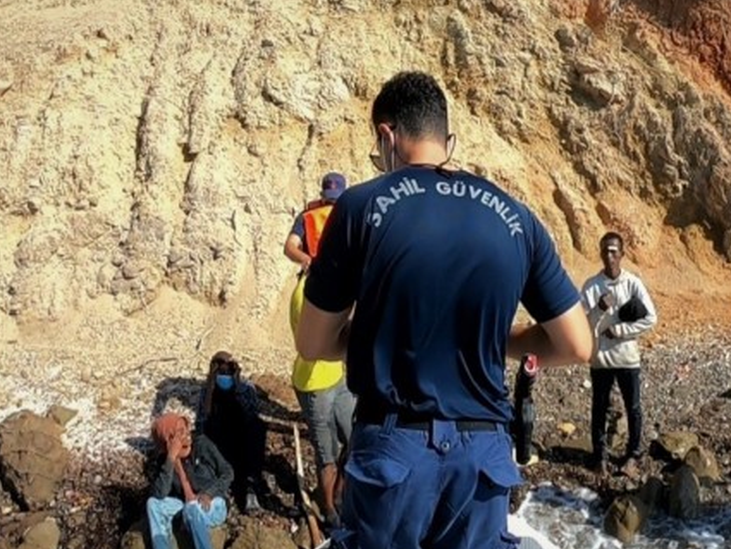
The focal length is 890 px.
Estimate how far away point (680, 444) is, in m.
7.38
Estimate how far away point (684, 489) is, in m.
6.60
